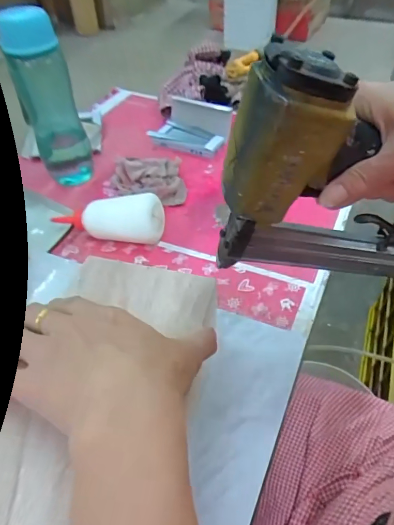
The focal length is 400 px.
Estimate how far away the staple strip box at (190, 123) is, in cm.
71.8
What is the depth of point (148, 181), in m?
0.605
